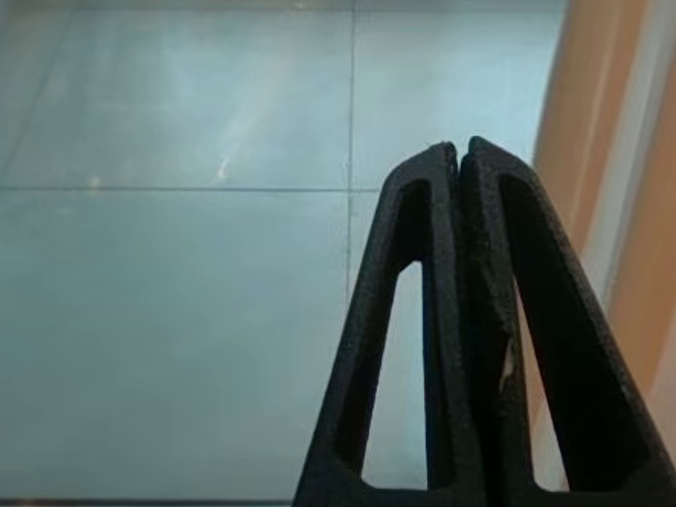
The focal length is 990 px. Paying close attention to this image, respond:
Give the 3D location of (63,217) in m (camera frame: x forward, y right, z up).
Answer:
(1.571, -0.435, 0.057)

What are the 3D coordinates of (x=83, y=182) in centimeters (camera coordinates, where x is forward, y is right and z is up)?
(162.3, -41.8, 11.7)

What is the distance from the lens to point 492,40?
72.93 inches

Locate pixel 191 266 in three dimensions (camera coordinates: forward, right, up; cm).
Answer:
(150.1, -22.1, -2.0)

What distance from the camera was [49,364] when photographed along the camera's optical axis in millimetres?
1384

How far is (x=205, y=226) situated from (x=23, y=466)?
1.518 feet

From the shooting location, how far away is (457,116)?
5.588 feet

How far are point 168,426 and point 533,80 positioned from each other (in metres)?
0.924

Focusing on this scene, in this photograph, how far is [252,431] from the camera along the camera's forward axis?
130.5cm

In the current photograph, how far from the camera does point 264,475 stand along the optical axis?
1251 mm

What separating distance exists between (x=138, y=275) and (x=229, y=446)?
0.337m

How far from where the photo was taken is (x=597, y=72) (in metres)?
0.589

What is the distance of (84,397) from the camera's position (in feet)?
4.412

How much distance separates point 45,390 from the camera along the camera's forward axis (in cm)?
135.4

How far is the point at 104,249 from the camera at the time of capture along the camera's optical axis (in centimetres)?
152.2
